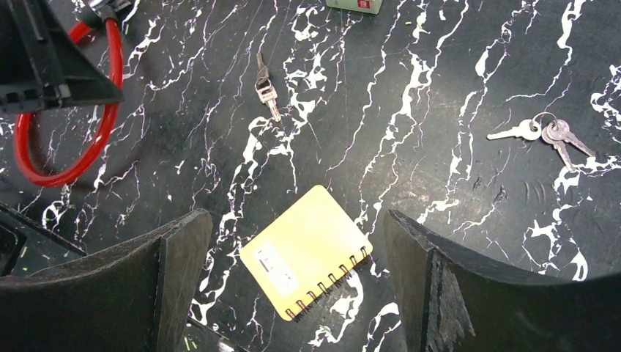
Compared with the small silvery key at (x=263, y=87), does the yellow notebook have more room between it and the photo's bottom edge?
=> no
If the screen darkens row by row starting at the bottom, which of the yellow notebook or the small silvery key at (x=263, y=87) goes dark first?
=> the yellow notebook
